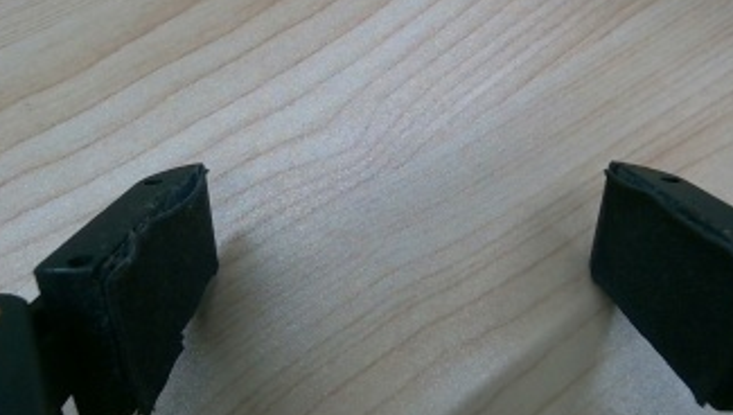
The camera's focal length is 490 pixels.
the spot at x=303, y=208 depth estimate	10.6 centimetres
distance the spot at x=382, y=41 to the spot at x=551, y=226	6.2 centimetres
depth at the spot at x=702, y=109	11.7 centimetres
